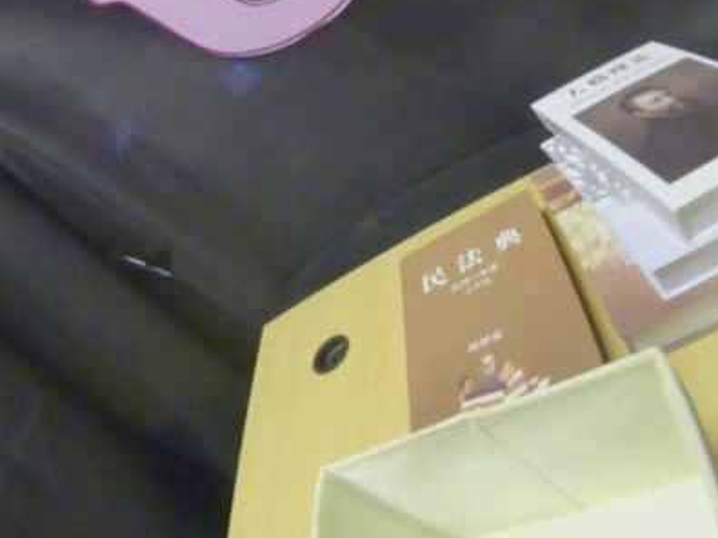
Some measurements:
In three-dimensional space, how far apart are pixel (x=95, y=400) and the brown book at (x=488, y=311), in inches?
22.9 in.
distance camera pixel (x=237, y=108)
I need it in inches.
31.4 in.
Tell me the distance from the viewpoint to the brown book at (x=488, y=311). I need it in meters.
0.517 m.
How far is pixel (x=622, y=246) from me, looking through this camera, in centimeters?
43.2 cm.
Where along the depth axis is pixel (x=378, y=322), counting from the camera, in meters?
0.721 m.
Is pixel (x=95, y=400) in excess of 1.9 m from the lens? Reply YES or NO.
NO.
